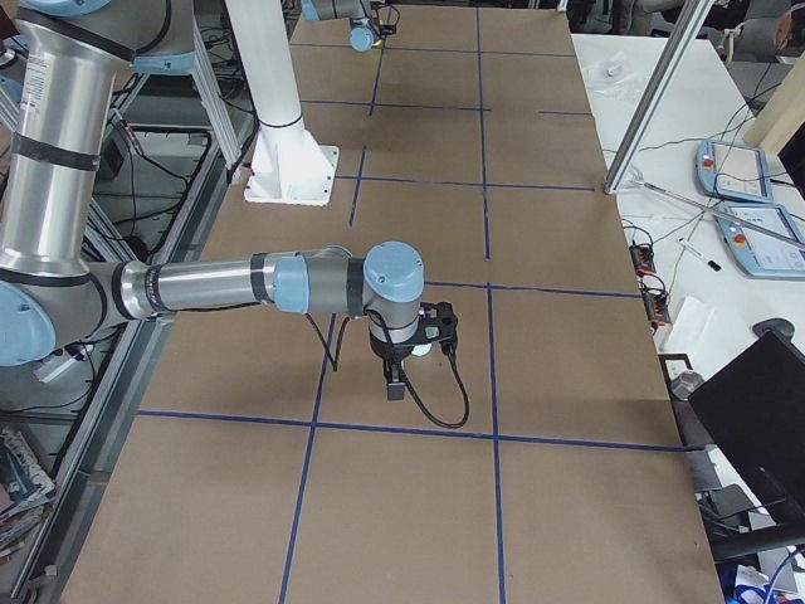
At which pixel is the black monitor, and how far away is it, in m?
(756, 407), 0.822 m
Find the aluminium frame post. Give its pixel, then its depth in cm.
(691, 22), 101.6 cm
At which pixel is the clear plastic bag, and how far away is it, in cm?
(610, 77), 196.0 cm
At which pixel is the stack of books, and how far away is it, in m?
(25, 487), 1.522 m
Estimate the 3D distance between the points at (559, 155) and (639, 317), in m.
0.65
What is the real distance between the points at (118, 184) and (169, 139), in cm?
44.4
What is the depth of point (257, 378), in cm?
108.8
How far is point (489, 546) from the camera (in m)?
0.89
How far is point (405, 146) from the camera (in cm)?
157.4
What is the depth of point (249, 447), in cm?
99.5
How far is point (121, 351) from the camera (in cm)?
194.4
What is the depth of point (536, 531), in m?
0.90
